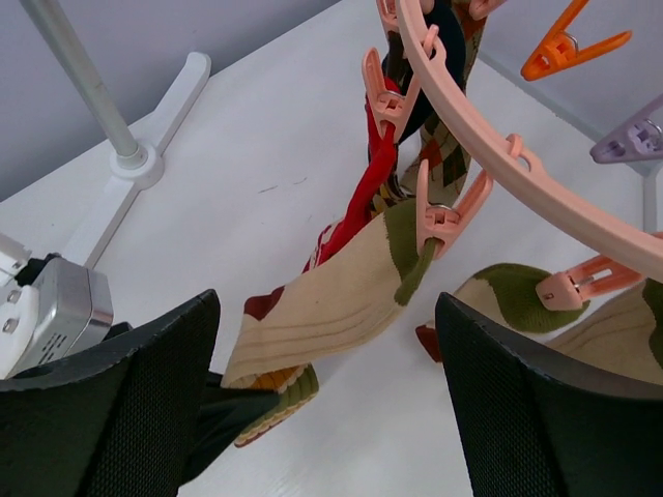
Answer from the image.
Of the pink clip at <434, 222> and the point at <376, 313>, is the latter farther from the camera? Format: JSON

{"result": true}

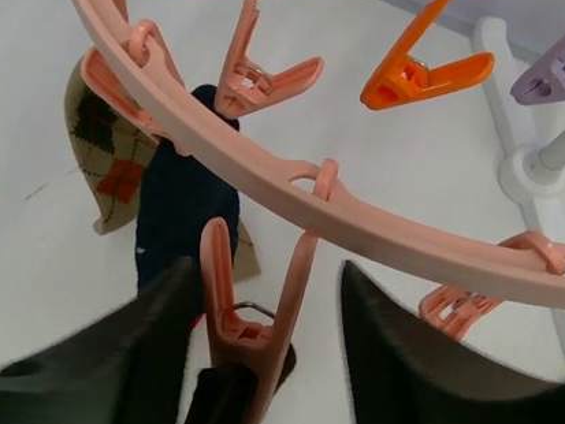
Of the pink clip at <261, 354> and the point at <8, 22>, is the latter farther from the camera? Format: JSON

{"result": true}

